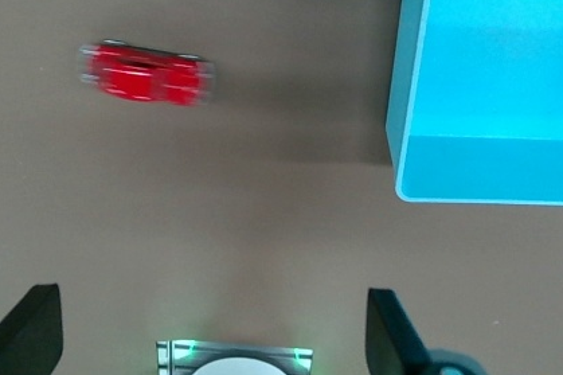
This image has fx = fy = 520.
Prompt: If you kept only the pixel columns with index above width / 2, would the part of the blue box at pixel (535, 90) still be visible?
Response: Yes

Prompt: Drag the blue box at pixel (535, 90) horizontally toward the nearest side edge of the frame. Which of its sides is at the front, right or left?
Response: Right

